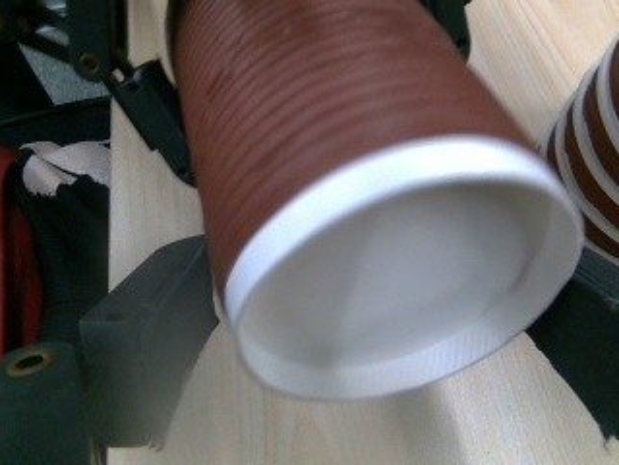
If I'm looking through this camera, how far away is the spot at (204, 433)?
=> approx. 155 mm
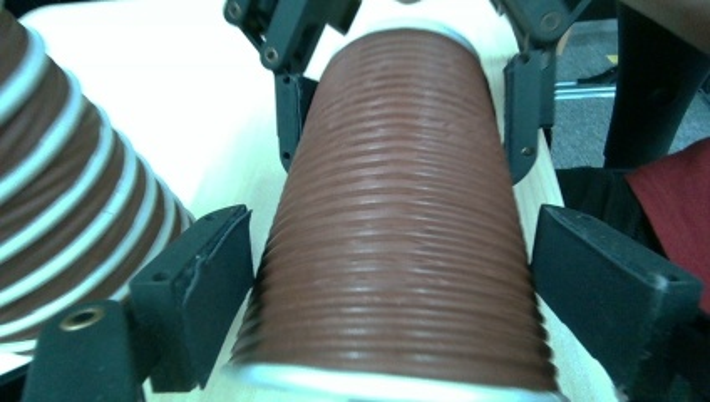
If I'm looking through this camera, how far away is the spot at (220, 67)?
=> approx. 342 mm
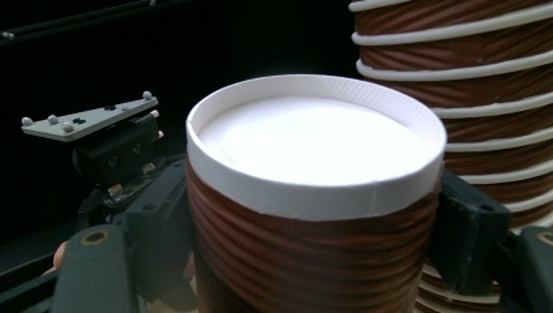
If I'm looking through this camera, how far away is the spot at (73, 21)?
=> approx. 963 mm
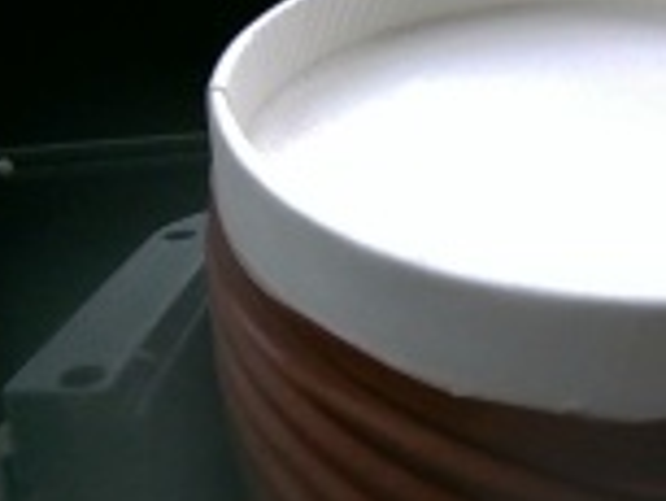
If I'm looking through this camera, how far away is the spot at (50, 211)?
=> approx. 1232 mm
